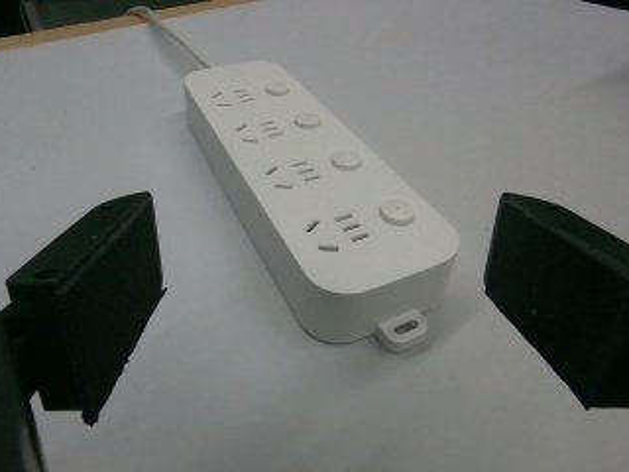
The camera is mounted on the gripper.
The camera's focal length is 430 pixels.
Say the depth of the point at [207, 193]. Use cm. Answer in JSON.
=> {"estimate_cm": 23.6}
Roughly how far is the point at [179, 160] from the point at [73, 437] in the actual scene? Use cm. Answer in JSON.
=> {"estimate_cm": 16.5}
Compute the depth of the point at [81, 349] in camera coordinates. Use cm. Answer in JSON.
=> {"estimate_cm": 6.9}
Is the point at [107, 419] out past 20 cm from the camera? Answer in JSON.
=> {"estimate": false}
